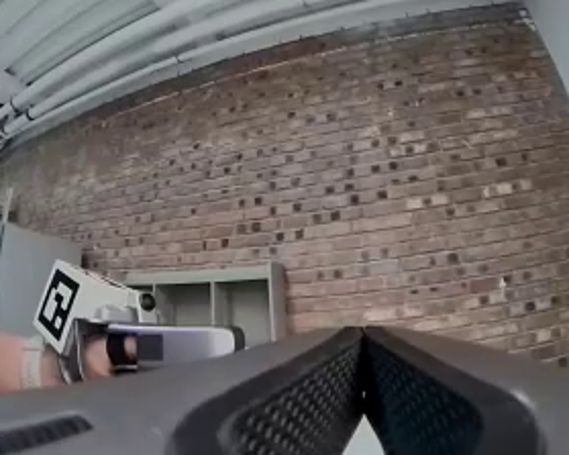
Q1. Find out if the surface at x=506, y=335 is farther than 0.7 m from the camera
A1. Yep.

Q2. Length of the straight line joining the surface at x=386, y=156 and the surface at x=506, y=335? In metres, please. Leave out the unit.
A2. 0.85

Q3. Out of the surface at x=200, y=386 and the surface at x=84, y=86, which one is the farther away?
A3. surface at x=84, y=86

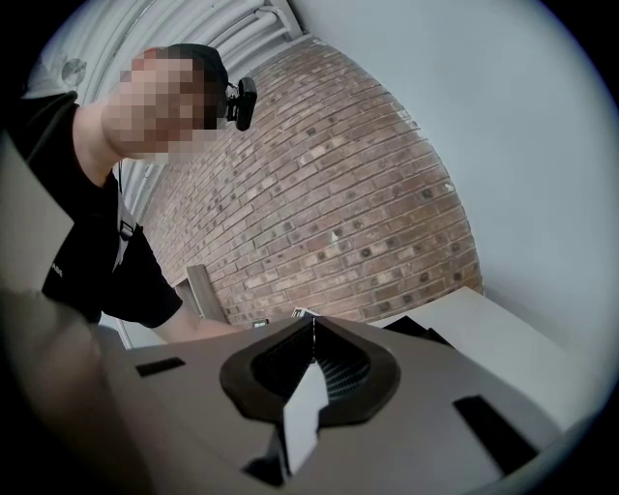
Q4. Find out if the surface at x=275, y=211 is farther than 0.91 m from the camera
A4. Nope.

Q5. Length of the straight line joining the surface at x=200, y=137 and the surface at x=378, y=314? In metres, please. Leave out the unit.
A5. 1.59

Q6. Out of the surface at x=265, y=249 and the surface at x=378, y=314, which one is the farther away?
A6. surface at x=265, y=249

